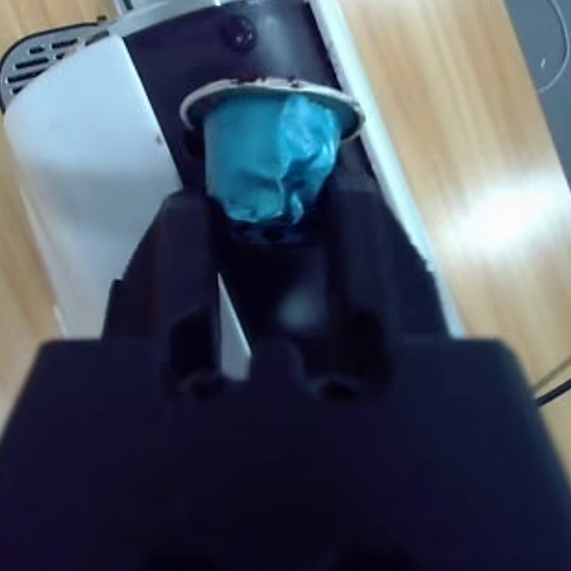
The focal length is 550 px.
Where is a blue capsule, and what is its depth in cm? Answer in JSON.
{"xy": [268, 165], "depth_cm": 9.9}
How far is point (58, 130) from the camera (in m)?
0.125
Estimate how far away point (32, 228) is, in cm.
30.3
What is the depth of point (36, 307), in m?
0.299
